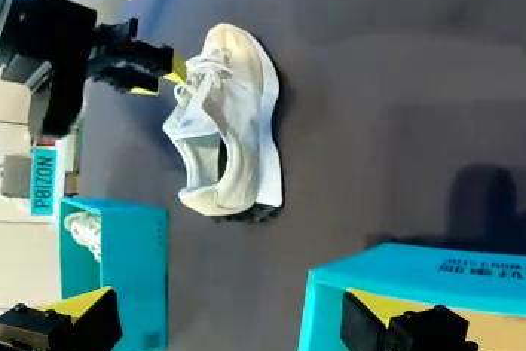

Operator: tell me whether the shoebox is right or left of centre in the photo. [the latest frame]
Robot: left
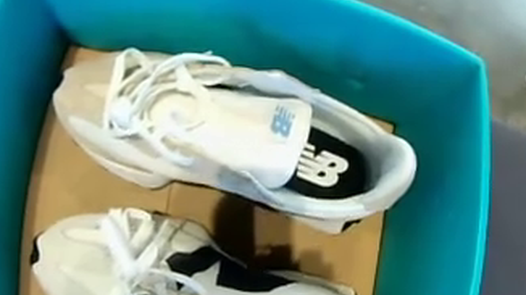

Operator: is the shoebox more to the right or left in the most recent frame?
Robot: right
